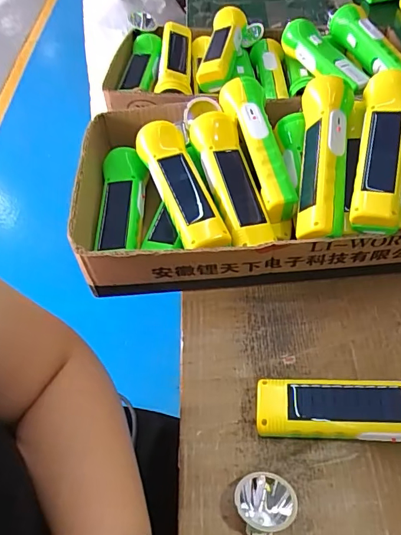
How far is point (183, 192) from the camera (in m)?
0.403
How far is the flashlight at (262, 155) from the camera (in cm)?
45.1
